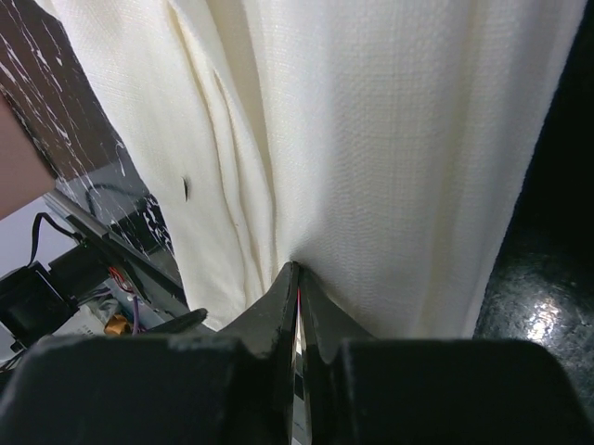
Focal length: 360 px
left or right for the cloth at [351, 139]
Format: JSON
Answer: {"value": "right"}
